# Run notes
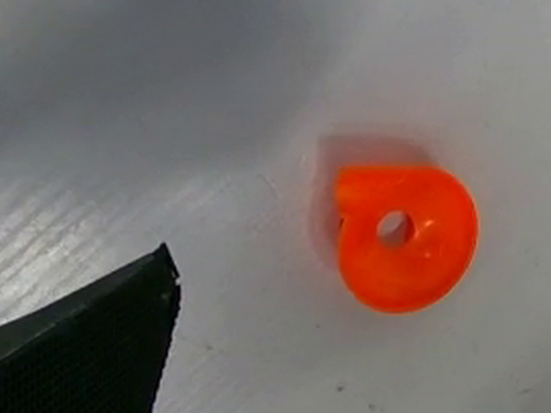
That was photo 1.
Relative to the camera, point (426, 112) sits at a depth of 0.250 m.
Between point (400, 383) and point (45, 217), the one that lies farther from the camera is point (400, 383).
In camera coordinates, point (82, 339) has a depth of 0.117 m.
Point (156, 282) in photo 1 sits 0.147 m from the camera.
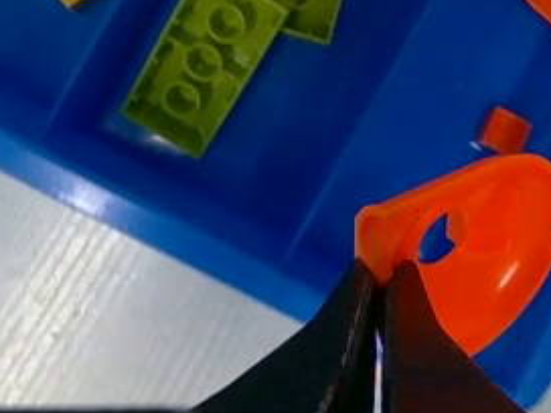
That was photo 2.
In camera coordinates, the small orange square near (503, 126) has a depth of 0.310 m.
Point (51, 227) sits 0.316 m from the camera.
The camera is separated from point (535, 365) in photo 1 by 0.297 m.
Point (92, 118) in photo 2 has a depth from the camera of 0.293 m.
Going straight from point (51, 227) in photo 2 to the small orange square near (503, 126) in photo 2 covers 0.178 m.
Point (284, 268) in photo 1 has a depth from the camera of 0.251 m.
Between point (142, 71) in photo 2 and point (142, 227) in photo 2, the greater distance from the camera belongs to point (142, 71) in photo 2.
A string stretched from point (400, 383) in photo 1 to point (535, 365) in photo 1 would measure 0.059 m.
